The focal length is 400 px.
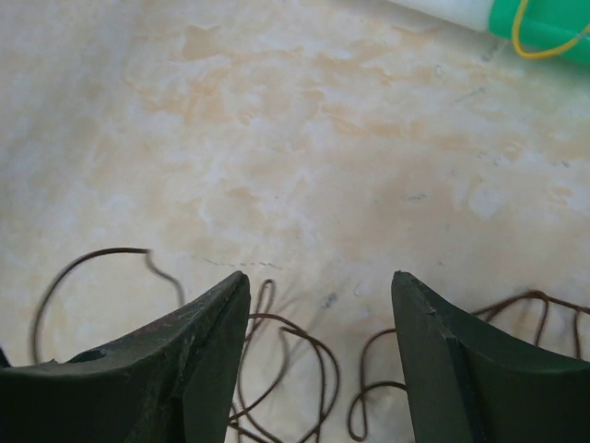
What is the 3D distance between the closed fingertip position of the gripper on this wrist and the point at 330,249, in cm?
5.2

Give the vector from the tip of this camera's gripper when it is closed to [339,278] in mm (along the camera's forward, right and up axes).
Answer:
(45, 12, -6)

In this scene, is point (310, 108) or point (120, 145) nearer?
point (310, 108)

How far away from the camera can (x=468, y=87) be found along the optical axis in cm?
19.0

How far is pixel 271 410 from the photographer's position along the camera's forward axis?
19.0cm

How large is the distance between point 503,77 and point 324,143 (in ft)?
0.313

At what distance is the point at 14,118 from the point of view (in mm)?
352

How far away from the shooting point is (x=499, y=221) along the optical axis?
0.168 m

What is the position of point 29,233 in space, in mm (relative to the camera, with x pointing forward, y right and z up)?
(303, -190, -9)

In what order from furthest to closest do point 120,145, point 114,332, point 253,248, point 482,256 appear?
point 120,145 > point 114,332 > point 253,248 > point 482,256

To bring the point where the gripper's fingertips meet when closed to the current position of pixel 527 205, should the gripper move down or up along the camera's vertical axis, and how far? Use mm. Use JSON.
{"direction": "up", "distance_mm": 29}

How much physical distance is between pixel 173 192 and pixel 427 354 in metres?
0.198

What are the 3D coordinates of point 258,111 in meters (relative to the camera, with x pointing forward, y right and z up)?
(0.243, -0.021, 0.066)

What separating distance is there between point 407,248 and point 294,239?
0.059m

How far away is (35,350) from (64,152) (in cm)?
14.0

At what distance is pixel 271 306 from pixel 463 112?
5.36 inches

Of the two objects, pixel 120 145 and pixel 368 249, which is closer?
pixel 368 249

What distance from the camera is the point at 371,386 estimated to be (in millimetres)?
173

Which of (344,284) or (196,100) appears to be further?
(196,100)

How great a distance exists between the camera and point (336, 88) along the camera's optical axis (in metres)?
0.224

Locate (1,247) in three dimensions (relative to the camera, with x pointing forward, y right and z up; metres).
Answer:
(0.312, -0.215, -0.019)

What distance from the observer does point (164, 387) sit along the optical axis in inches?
2.90

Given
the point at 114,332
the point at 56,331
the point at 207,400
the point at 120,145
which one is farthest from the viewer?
the point at 120,145

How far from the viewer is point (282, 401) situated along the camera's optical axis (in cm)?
18.9

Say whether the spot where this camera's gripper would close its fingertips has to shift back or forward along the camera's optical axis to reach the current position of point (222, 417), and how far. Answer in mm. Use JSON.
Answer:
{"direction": "back", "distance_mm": 36}

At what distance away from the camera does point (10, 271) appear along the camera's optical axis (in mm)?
300
